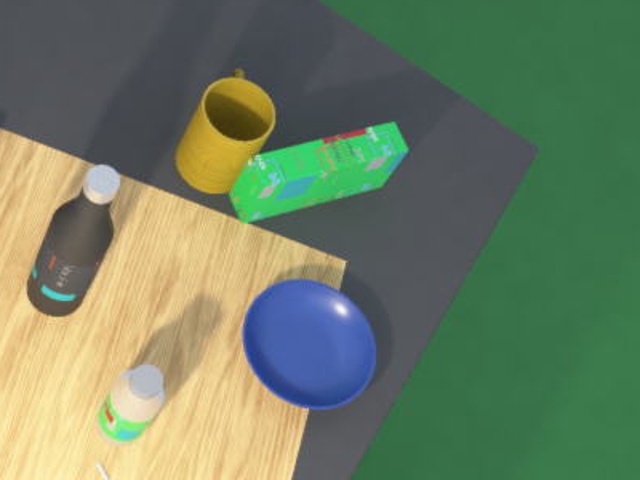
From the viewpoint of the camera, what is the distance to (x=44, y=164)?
160.4 cm

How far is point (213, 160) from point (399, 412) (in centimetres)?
90.0

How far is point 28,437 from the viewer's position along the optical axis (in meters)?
1.463

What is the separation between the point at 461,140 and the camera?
1803 mm

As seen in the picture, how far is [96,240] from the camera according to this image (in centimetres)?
140.7

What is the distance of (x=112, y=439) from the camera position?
58.10 inches

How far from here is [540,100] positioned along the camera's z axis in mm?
2783

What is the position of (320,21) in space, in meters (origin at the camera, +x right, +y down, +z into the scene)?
(0.001, -0.257, 1.815)

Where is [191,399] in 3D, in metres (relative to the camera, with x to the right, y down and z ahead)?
(-0.129, 0.159, 1.539)

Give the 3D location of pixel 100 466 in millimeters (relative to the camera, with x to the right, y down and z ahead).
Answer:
(-211, 217, 1471)

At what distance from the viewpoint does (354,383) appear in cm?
158.9

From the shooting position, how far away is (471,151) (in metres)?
1.801

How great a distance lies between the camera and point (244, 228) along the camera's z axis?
1.650 metres
